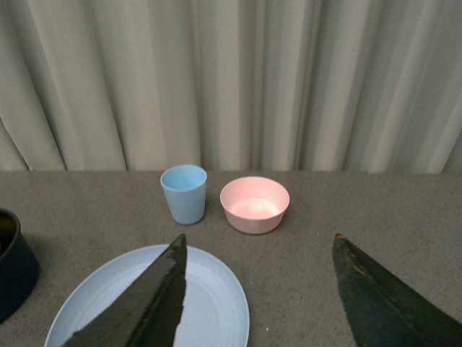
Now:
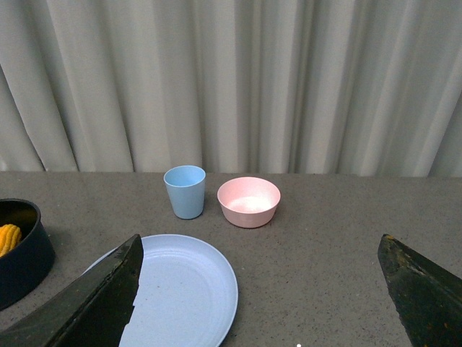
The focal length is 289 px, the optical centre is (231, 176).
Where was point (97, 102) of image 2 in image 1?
[84, 94]
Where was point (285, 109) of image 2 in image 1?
[292, 102]
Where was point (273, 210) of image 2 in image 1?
[281, 215]
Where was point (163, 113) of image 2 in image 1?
[158, 107]
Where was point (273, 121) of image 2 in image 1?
[278, 115]
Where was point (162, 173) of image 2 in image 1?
[157, 173]
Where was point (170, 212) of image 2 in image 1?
[168, 217]
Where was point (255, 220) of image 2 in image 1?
[262, 225]
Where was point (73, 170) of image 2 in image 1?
[60, 169]
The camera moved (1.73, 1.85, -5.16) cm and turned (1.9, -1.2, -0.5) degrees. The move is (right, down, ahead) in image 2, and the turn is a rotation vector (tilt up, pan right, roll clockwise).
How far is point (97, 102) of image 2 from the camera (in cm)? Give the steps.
Match in image 1: (84, 94)
Lens distortion: small
Without the rotation = (84, 94) rotated by (-1.9, 1.2, 0.5) degrees = (93, 104)
Parallax in x = 93 - 97 = -4 px, too small to triangulate
Depth by eye ≈ 61.6 cm
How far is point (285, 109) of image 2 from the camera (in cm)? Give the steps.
Match in image 1: (292, 102)
Lens distortion: small
Without the rotation = (292, 102) rotated by (-1.9, 1.2, 0.5) degrees = (298, 112)
Parallax in x = 298 - 285 = 13 px
Pixels from centre = 298 - 231 = 67 px
Depth = (focal length * move right - pixels from centre * move ahead) / parallax = (289 * 1.73 - 67 * (-5.16)) / 13 = (499.97 - (-345.72)) / 13 = 845.69 / 13 = 65.1 cm
